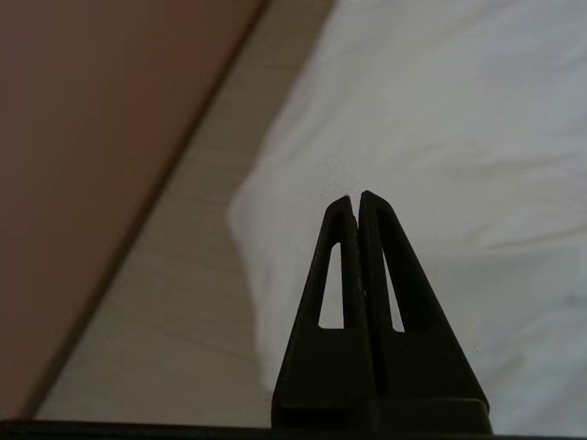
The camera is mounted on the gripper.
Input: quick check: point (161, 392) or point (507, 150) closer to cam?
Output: Point (507, 150) sits closer.
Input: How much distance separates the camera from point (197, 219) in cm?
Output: Around 120.2 centimeters.
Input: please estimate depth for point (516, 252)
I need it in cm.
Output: Around 30.8 centimeters.
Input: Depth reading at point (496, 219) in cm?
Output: It's 32.8 centimeters away.
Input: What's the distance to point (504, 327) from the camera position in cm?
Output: Point (504, 327) sits about 32.1 centimeters away.
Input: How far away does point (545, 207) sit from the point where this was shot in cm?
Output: It's 32.3 centimeters away.
